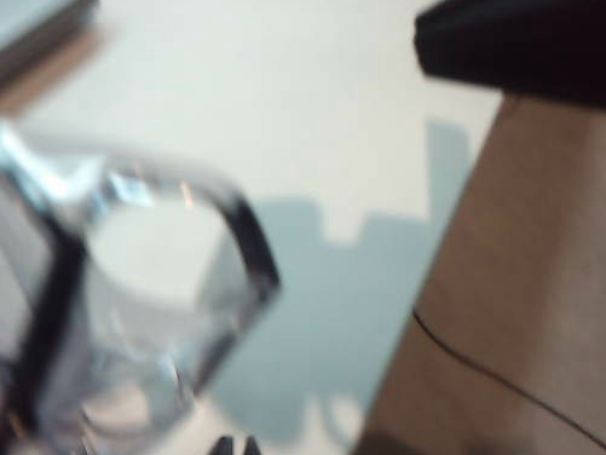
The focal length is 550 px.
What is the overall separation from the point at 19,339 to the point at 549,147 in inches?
54.94

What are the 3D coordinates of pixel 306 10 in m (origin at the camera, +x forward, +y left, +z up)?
(0.255, -0.002, 0.100)

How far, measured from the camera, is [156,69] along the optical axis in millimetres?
213

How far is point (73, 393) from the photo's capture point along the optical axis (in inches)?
5.72

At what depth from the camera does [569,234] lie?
4.001 feet

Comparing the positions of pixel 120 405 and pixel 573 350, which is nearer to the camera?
pixel 120 405

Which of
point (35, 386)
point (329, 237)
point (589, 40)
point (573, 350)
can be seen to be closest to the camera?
point (589, 40)

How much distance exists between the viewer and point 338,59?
24.3cm

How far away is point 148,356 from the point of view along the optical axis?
0.511 ft

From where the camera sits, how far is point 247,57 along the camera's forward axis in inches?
9.02

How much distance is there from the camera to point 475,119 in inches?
9.60

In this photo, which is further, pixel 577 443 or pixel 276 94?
pixel 577 443

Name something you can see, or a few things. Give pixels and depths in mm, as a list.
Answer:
- cup [76, 310]: 156 mm

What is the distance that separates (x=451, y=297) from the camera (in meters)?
1.05

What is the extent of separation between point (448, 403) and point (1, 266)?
910mm

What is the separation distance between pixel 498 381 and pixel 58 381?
97.7 centimetres

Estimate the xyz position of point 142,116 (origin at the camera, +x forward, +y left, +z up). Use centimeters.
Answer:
(19.9, 5.8, 4.0)
